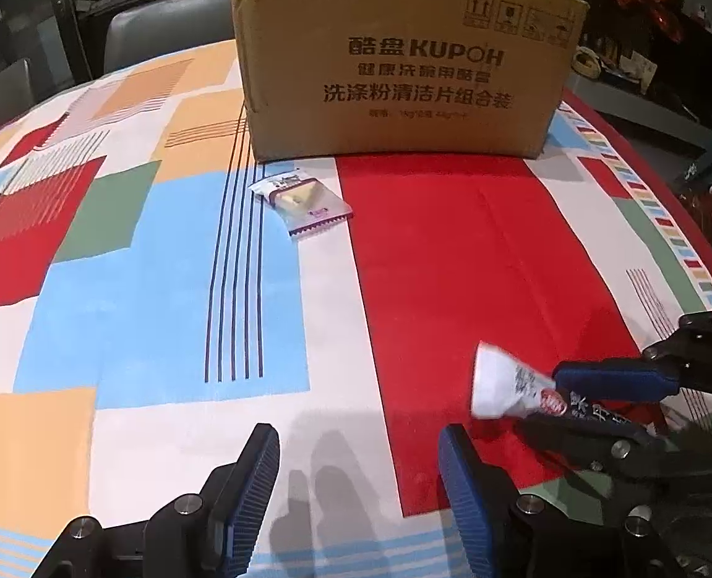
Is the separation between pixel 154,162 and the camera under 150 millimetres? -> no
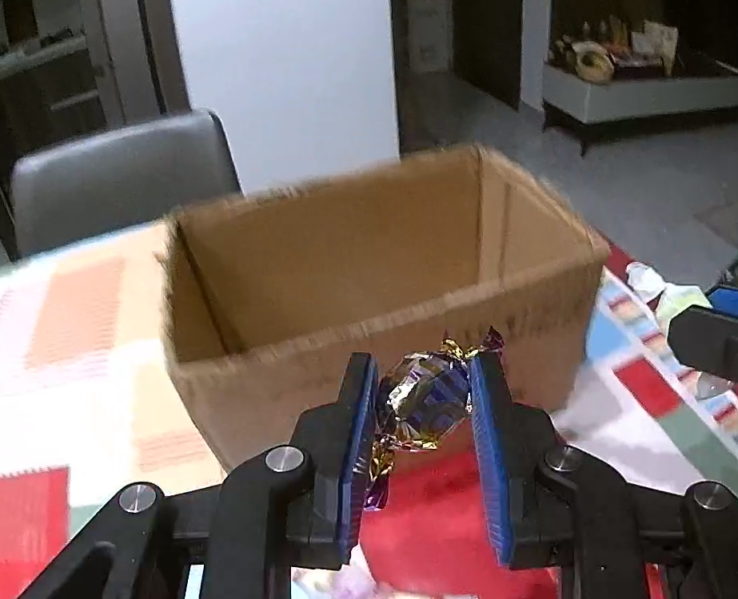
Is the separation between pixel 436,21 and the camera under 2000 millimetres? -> no
